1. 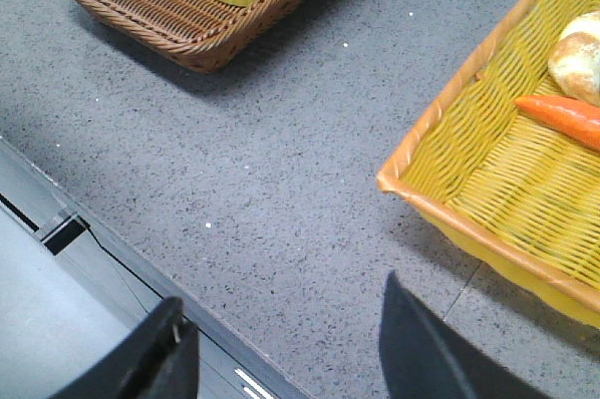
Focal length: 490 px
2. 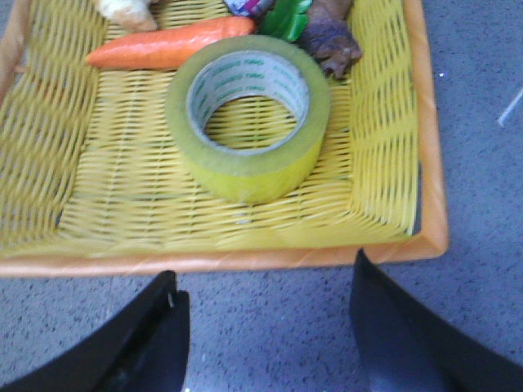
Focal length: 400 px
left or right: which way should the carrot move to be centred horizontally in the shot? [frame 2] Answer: right
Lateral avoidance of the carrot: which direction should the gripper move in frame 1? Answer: left
